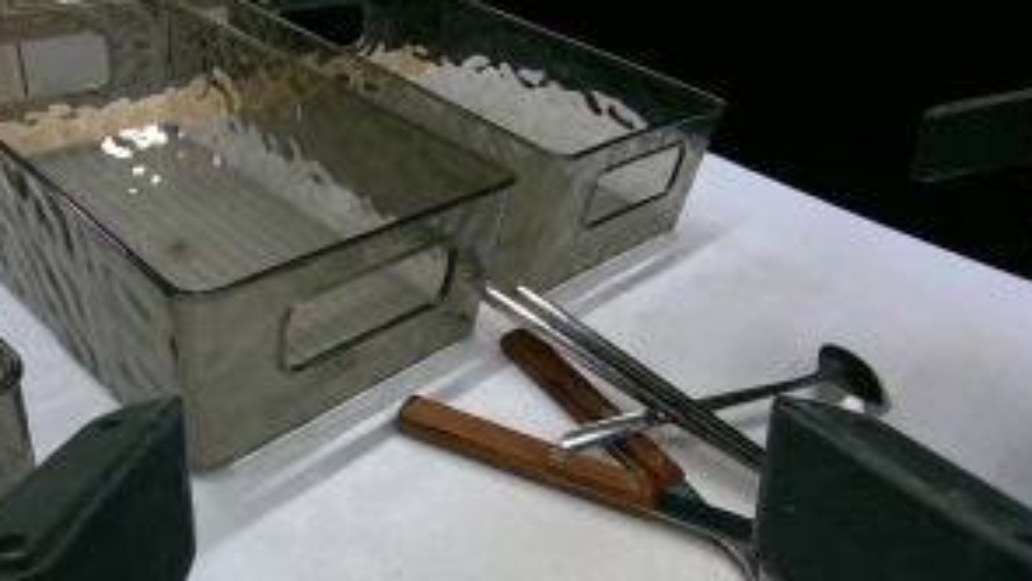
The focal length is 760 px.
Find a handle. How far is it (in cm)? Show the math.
Position in the image: (439, 425)
Opposite edges: (399, 411), (653, 500)
Size in the image = sqrt((653 - 399)**2 + (500 - 411)**2) = 269 px
Physical size ~ 9.7 cm
Depth = focal length * physical size / size in the image = 760 * 9.7 / 269 = 27.4 cm
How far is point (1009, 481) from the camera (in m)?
0.319
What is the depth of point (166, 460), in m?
0.085
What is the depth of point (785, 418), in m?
0.087
